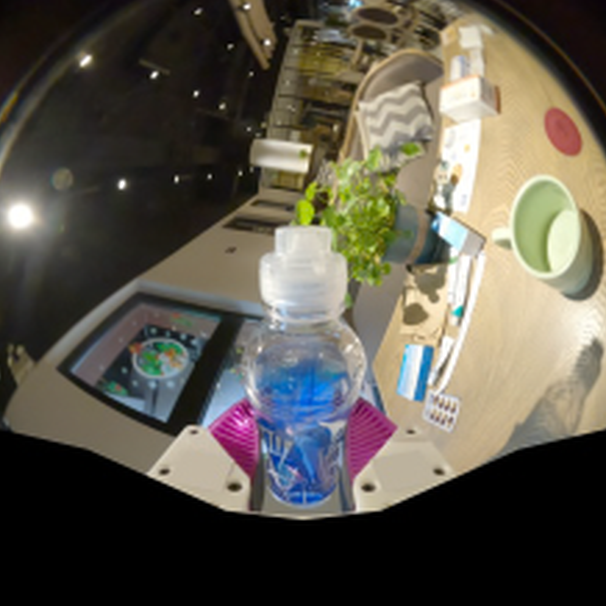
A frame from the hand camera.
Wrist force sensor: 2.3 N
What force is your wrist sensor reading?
My wrist force sensor reads 2.3 N.
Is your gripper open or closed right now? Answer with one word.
Closed
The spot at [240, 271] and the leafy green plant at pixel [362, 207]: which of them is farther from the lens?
spot at [240, 271]
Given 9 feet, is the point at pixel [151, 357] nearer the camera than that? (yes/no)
yes
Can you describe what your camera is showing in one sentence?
My gripper is around a clear bottle of blue liquid, with a potted plant, a green mug, small boxes and other items on a wooden tabletop to the right and a screen showing a plate of food to the left.
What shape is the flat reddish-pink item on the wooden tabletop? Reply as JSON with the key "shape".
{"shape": "round"}
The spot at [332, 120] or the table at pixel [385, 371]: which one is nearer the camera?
table at pixel [385, 371]
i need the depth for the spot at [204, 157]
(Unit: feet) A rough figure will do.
11
